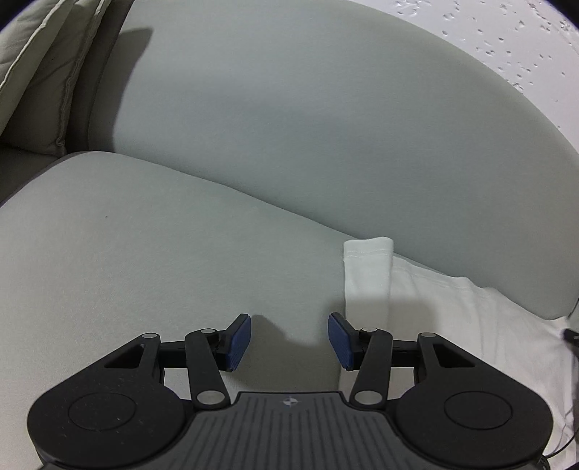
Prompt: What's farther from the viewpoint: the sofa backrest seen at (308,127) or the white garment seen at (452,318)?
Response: That would be the sofa backrest.

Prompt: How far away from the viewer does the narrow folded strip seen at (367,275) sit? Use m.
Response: Its depth is about 0.220 m.

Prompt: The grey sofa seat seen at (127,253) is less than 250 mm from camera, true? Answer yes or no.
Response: Yes

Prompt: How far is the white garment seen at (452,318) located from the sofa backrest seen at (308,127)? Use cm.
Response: I get 23.1 cm.

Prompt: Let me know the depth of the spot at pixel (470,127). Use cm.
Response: 21.3 cm from the camera.

